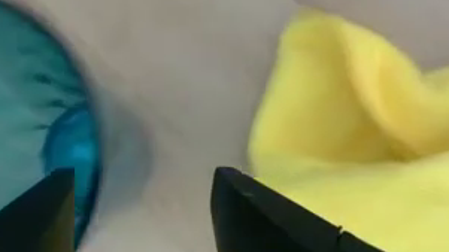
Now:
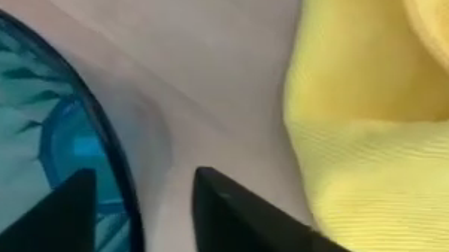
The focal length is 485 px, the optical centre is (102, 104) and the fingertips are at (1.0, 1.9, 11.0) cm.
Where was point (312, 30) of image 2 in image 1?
[279, 82]
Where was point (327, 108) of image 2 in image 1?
[282, 145]
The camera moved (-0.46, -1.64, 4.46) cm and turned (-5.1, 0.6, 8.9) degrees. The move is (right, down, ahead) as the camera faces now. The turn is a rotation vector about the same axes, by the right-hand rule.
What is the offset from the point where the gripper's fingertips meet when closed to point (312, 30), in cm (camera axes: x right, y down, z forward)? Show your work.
Same point in image 1: (279, 82)
Lens distortion: small
With the camera's turn undone = (279, 82) rotated by (5.1, -0.6, -8.9) degrees = (266, 12)
Disparity in x = 266 - 312 = -46 px
Pixels from centre = 266 - 102 = 164 px
Depth = (focal length × move right - pixels from centre × move ahead) / disparity = (485 × (-0.46) - 164 × 4.46) / (-46) = (-223.1 - 731.44) / (-46) = -954.54 / (-46) = 20.8 cm
Right of the camera = (x - centre x) × depth / focal length = (312 - 102) × 20.8 / 485 = 9.0 cm
Down from the camera = (y - centre y) × depth / focal length = (30 - 104) × 20.8 / 485 = -3.2 cm
Offset = (right, down, depth) - fingertips = (9.0, -3.2, 20.8) - (1.0, 1.9, 11.0) = (8.0, -5.1, 9.8) cm
Would the fingertips close on that exact spot? no
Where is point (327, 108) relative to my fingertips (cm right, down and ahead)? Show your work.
Same point in image 1: (282, 145)
Lens distortion: small
With the camera's turn undone = (282, 145) rotated by (5.1, -0.6, -8.9) degrees = (277, 74)
Disparity in x = 277 - 327 = -50 px
Pixels from centre = 277 - 102 = 175 px
Depth = (focal length × move right - pixels from centre × move ahead) / disparity = (485 × (-0.46) - 175 × 4.46) / (-50) = (-223.1 - 780.5) / (-50) = -1003.6 / (-50) = 20.1 cm
Right of the camera = (x - centre x) × depth / focal length = (327 - 102) × 20.1 / 485 = 9.3 cm
Down from the camera = (y - centre y) × depth / focal length = (108 - 104) × 20.1 / 485 = 0.2 cm
Offset = (right, down, depth) - fingertips = (9.3, 0.2, 20.1) - (1.0, 1.9, 11.0) = (8.3, -1.7, 9.1) cm
Would the fingertips close on that exact spot? no
